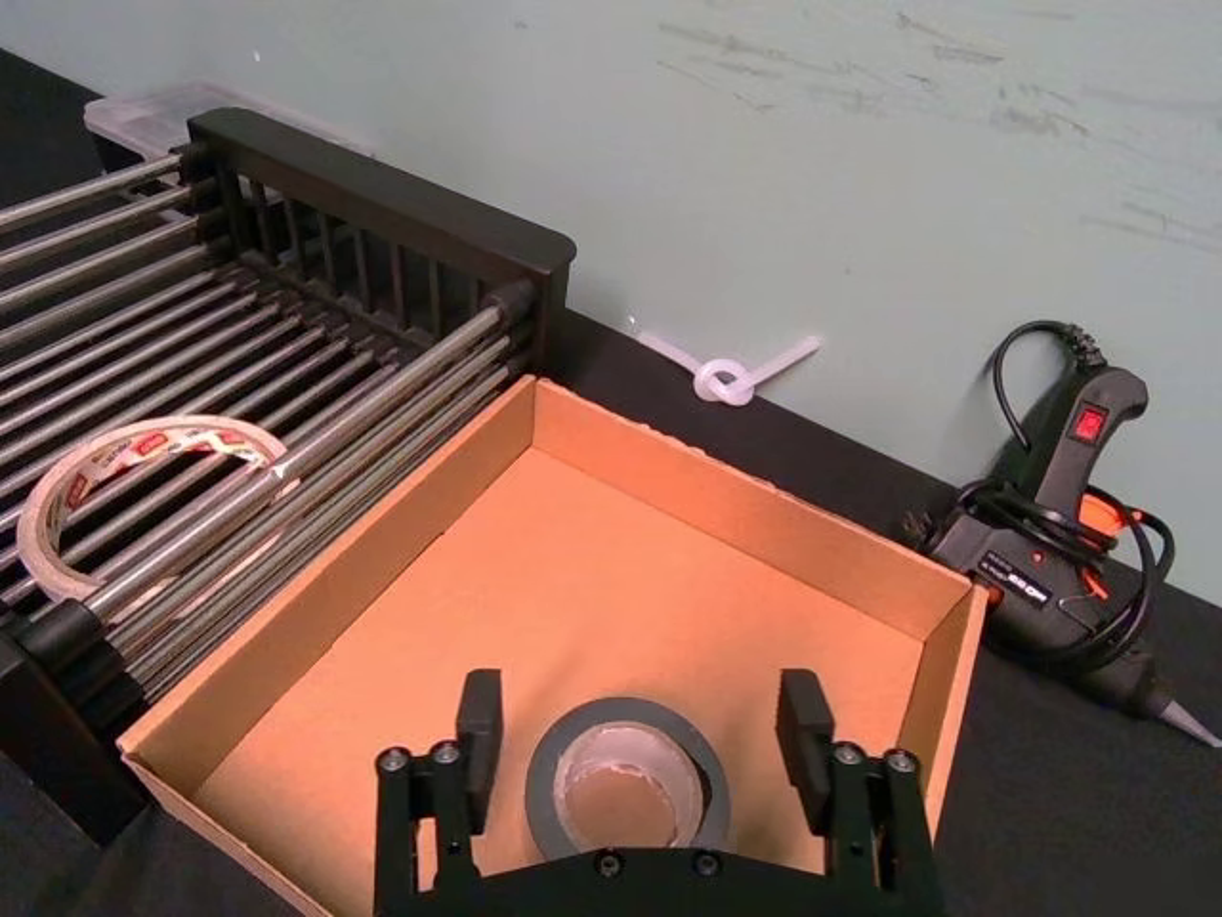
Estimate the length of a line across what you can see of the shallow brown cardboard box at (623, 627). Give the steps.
True span ~ 25.7 cm
Opposite edges: (194, 672), (978, 591)
Span in the image = sqrt((978 - 194)**2 + (672 - 591)**2) = 788 px
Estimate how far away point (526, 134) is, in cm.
38.7
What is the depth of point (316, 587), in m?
0.242
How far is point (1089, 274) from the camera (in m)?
0.277
